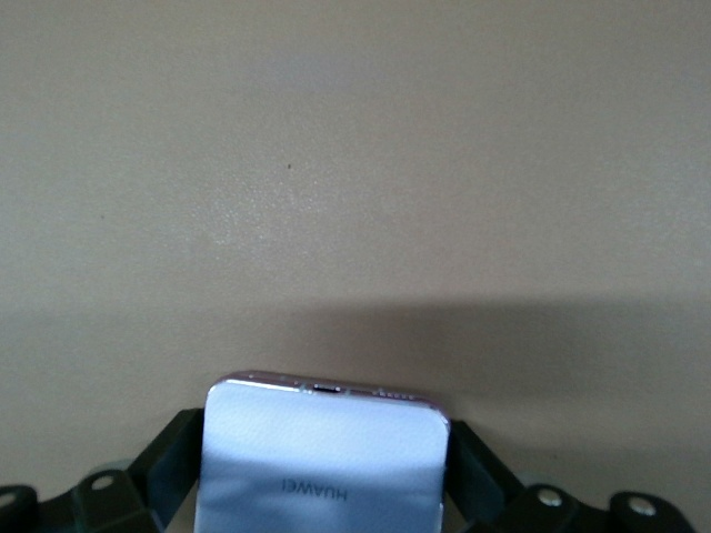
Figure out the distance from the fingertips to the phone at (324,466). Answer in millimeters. 37 millimeters
